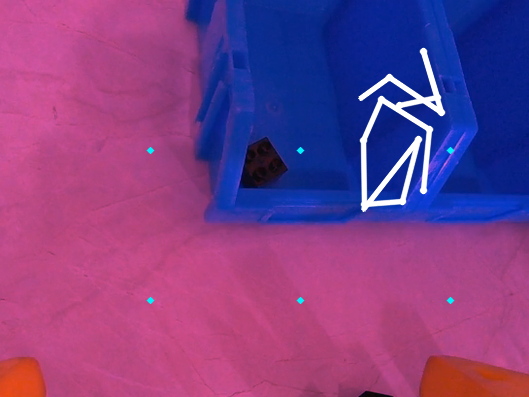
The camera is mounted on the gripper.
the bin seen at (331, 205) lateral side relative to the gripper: Right.
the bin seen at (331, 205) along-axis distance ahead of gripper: 18 cm.
